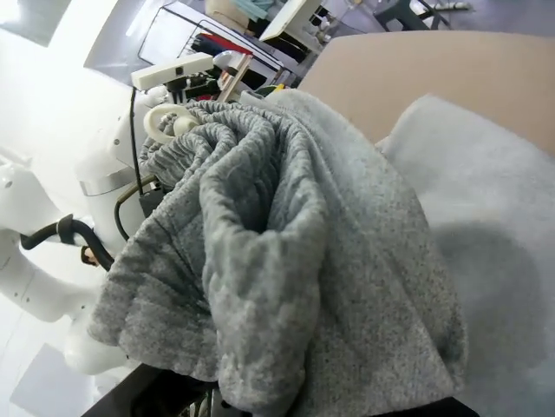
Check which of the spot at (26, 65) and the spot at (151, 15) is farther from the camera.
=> The spot at (151, 15) is farther.
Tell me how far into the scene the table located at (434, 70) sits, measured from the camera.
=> I'd say 0.29m.
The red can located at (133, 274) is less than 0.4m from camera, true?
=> No red can in view, so I can't say.
